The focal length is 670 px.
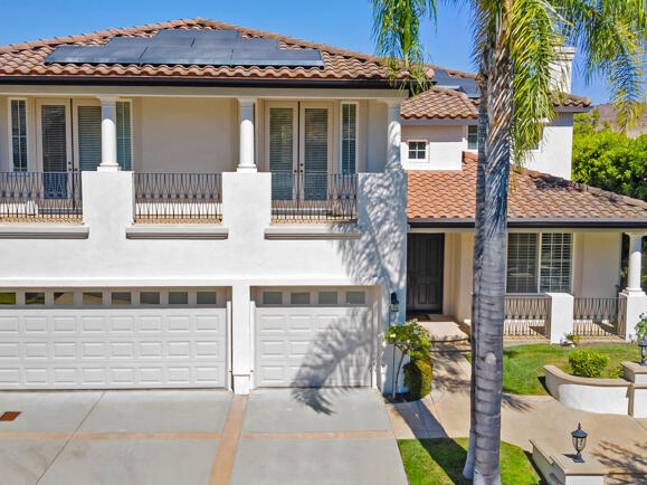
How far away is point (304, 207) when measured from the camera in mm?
14278

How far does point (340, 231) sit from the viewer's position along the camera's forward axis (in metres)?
12.7

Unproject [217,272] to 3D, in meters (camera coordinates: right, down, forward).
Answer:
(-2.02, 0.56, 12.78)

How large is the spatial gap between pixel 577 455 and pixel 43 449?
809cm

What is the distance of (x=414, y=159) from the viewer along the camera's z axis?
1886 centimetres

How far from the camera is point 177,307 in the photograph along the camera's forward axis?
43.5 ft

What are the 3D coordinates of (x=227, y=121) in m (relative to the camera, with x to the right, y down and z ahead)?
(-2.02, -2.56, 14.14)

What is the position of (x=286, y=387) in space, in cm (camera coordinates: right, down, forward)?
(-74, 292, 1355)

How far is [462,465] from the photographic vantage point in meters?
10.1

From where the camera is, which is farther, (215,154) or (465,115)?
(465,115)

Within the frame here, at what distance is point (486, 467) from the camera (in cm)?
870

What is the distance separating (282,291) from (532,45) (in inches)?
287

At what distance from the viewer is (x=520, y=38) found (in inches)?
305

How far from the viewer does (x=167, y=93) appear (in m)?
12.6

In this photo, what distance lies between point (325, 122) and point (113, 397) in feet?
23.0

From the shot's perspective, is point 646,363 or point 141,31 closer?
point 646,363

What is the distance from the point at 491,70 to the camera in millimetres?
8392

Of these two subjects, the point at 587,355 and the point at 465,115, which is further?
the point at 465,115

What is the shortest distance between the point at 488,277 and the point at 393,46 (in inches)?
127

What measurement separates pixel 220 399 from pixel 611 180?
1631 centimetres

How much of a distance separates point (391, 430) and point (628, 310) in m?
7.84
